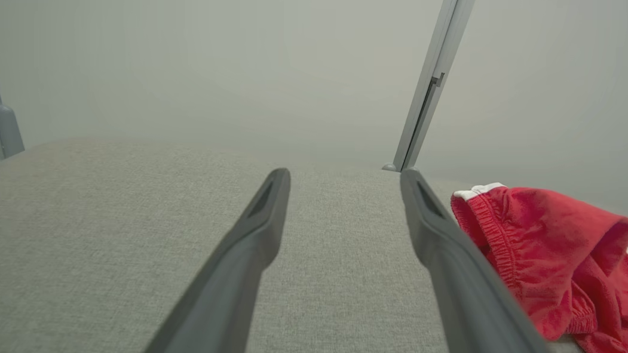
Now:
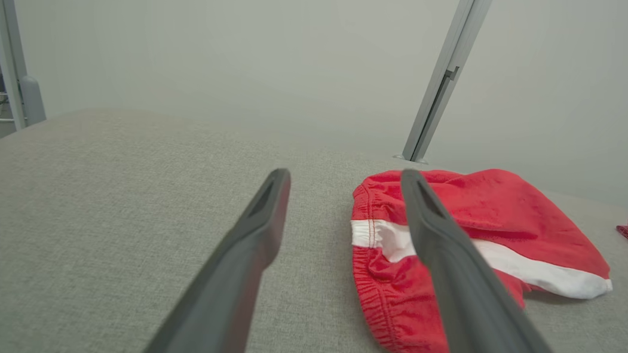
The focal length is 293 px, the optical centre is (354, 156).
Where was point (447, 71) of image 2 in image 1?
[432, 78]
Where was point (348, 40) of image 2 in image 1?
[331, 53]
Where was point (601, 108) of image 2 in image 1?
[588, 106]
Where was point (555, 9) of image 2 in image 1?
[536, 11]
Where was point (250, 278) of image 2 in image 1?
on the gripper
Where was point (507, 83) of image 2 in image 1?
[493, 87]
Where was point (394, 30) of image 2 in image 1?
[377, 40]
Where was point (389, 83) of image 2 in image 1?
[375, 93]
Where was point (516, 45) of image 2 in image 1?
[500, 48]
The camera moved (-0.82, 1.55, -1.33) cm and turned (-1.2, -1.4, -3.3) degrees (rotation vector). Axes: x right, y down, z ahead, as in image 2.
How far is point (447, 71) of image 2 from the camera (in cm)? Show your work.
Match in image 1: (432, 78)
Lens distortion: small
Without the rotation = (432, 78) rotated by (1.2, 1.4, 3.3) degrees = (445, 76)
Parallax in y = 76 - 71 = 5 px, too small to triangulate
Estimated depth: about 72.8 cm
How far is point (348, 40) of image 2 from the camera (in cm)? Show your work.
Match in image 1: (331, 53)
Lens distortion: small
Without the rotation = (331, 53) rotated by (1.2, 1.4, 3.3) degrees = (344, 45)
Parallax in y = 45 - 40 = 5 px, too small to triangulate
Estimated depth: about 67.8 cm
